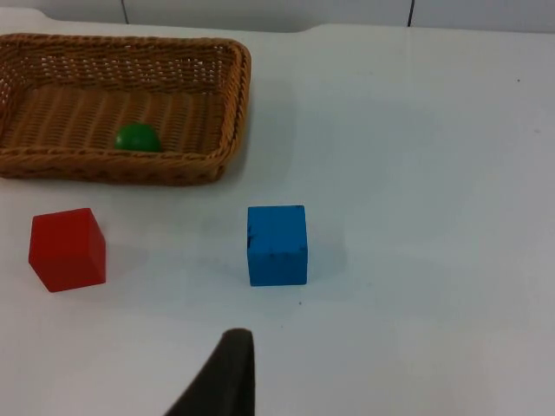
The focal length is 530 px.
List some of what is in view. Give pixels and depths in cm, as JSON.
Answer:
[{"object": "basket", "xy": [232, 113], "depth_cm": 51.4}, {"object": "red cube", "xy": [68, 248], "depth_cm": 42.5}]

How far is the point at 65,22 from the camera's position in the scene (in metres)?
0.744

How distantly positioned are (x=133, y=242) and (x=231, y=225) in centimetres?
9.3

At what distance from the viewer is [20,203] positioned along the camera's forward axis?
52.9cm

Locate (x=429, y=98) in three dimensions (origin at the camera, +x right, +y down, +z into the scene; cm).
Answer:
(17.9, -14.7, 62.3)

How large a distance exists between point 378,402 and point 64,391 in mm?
237

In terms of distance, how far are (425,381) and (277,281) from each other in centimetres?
14.1

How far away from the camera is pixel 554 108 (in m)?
0.607

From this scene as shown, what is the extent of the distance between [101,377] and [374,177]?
317 mm

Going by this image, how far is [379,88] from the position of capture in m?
0.637

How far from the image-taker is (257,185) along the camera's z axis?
21.21 inches

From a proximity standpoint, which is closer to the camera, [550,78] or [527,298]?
[527,298]

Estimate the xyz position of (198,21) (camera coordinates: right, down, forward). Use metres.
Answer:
(-0.113, -0.292, 0.768)

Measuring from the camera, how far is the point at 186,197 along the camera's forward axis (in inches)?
20.87

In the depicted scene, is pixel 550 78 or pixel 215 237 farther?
pixel 550 78

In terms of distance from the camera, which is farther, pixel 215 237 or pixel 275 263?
pixel 215 237

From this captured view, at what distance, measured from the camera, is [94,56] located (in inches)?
23.58

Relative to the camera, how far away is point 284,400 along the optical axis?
396 mm
